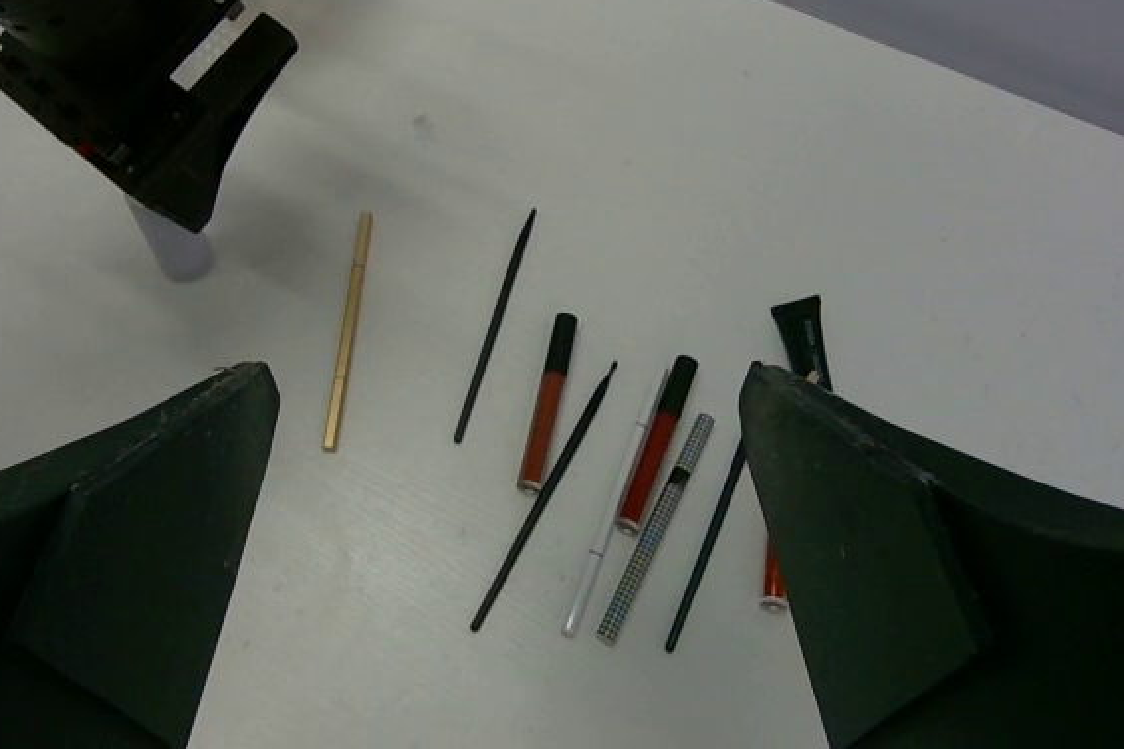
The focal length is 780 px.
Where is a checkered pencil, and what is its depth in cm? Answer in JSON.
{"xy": [617, 611], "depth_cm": 36.9}
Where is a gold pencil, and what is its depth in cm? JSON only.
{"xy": [365, 218], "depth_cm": 48.3}
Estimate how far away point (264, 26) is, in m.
0.336
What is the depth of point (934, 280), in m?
0.484
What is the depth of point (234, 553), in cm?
12.9
